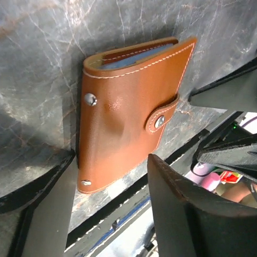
Tell me whether the jaws would still fall short of the credit cards seen at x=132, y=60 once pushed 0.76 cm along their axis. (Y/N)
Y.
what's the side-to-side gap from the fingers to the credit cards seen at x=132, y=60
Reply in plain English.
Roughly 1.1 cm to the right for the credit cards seen at x=132, y=60.
